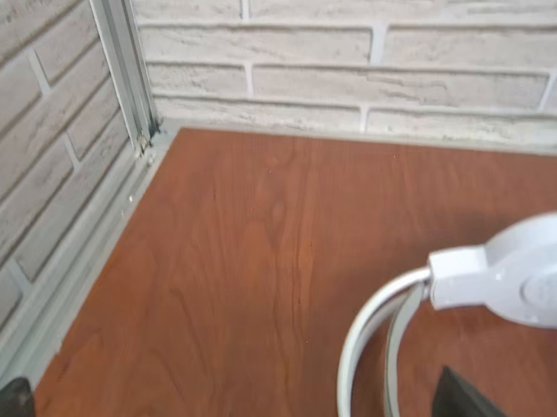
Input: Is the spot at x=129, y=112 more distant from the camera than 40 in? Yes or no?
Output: no
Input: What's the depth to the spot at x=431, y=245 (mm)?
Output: 370 mm
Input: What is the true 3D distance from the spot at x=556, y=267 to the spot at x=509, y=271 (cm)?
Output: 2.4 cm
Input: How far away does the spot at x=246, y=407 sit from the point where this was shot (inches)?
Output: 11.3 in
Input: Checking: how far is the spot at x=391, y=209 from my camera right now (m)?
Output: 0.399 m
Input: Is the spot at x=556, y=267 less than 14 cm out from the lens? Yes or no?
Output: no
